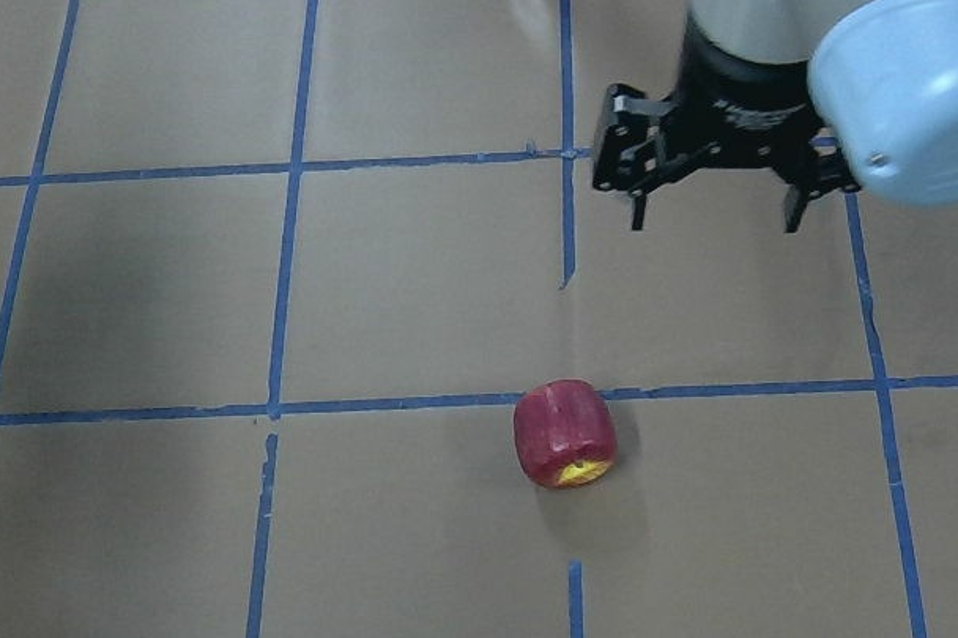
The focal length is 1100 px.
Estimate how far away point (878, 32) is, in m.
0.343
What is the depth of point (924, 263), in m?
0.916
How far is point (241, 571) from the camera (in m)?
0.837
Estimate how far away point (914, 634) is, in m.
0.794
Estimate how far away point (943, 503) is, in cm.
83.3
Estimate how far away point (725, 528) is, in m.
0.831
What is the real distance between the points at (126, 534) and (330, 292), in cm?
25.7
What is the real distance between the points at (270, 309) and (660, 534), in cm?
38.4
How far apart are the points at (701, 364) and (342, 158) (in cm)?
37.8
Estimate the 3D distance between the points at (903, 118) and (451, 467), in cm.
57.2
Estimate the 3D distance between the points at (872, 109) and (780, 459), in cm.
52.8
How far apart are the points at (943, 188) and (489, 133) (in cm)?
67.0
